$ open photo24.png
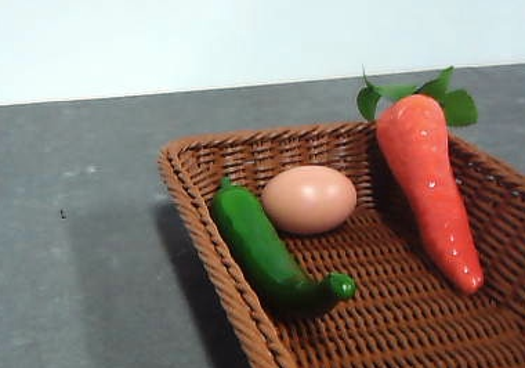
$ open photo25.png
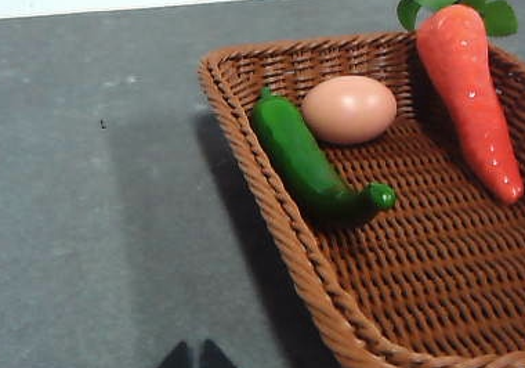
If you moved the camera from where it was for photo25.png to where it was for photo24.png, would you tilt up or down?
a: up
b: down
a
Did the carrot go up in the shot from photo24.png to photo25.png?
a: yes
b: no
a
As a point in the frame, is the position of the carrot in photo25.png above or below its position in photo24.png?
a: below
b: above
b
